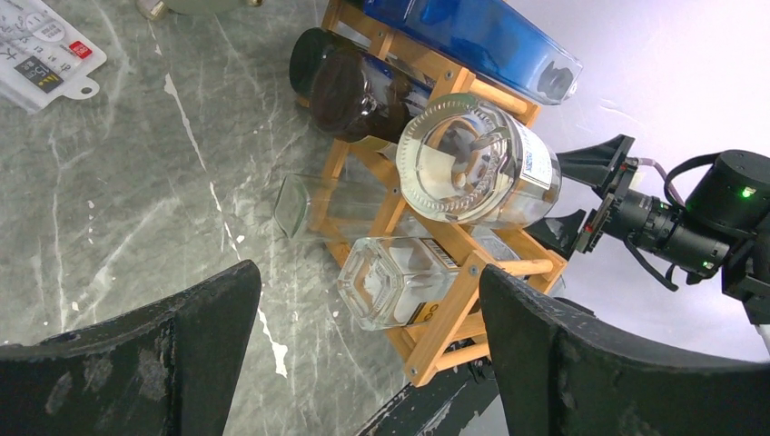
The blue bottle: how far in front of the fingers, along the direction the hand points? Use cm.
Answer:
26.0
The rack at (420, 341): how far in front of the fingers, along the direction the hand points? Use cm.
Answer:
4.6
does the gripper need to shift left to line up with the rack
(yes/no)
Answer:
No.
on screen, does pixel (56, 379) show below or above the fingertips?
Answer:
Below.
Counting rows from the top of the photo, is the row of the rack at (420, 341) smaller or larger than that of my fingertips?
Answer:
Larger.
